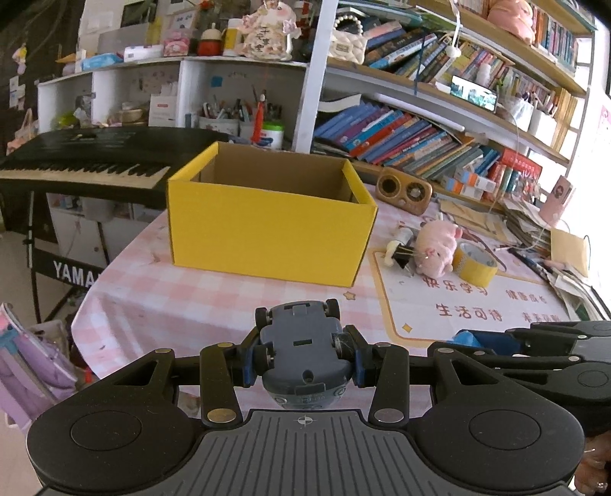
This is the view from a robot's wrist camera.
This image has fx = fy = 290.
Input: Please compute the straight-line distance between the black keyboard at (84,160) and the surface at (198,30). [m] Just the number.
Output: 0.518
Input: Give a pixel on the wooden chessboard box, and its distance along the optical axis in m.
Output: not in view
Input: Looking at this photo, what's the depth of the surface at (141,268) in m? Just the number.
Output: 0.325
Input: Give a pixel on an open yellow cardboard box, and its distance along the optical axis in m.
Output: (267,221), 0.312 m
